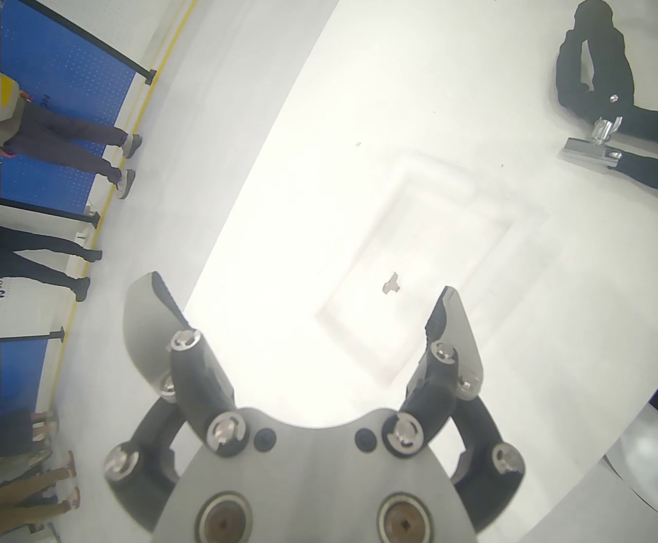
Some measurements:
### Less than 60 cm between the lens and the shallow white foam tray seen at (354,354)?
Yep

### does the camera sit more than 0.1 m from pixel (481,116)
Yep

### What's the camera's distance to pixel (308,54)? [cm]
128.0 cm

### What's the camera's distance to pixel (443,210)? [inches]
11.7 in

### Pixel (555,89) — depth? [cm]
24.8 cm

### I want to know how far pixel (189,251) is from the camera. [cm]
160.6 cm

